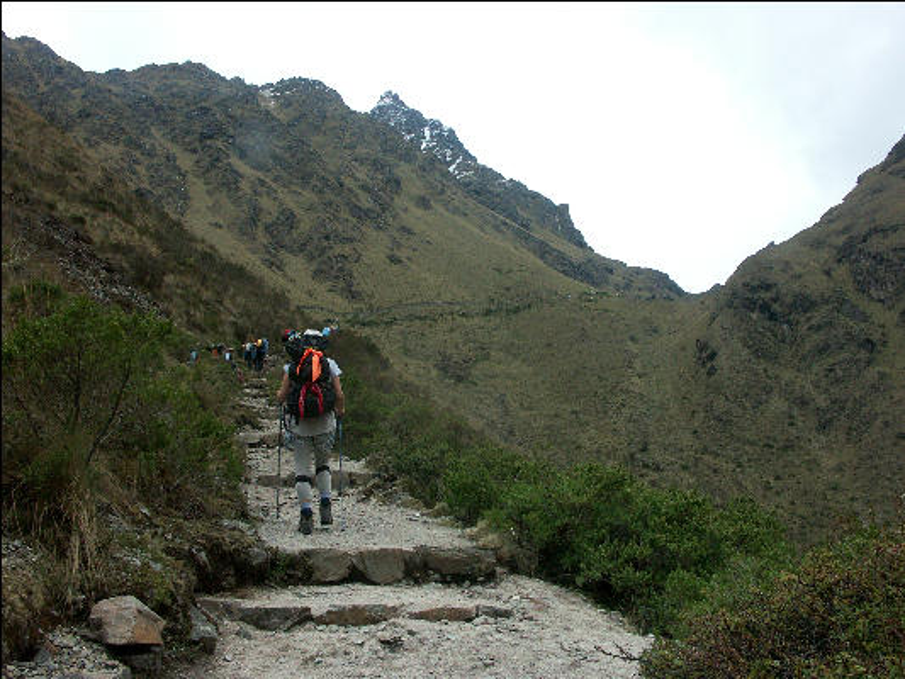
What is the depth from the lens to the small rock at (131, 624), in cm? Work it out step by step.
Edge pixels: (88, 621), (165, 621)
Real size parallel to the image plane ≈ 37.5 cm
Size in pixels = 165 - 88 = 77 px
Focal length ≈ 700 px
Depth = focal length · real size / size in pixels = 700 · 37.5 / 77 = 340.9 cm
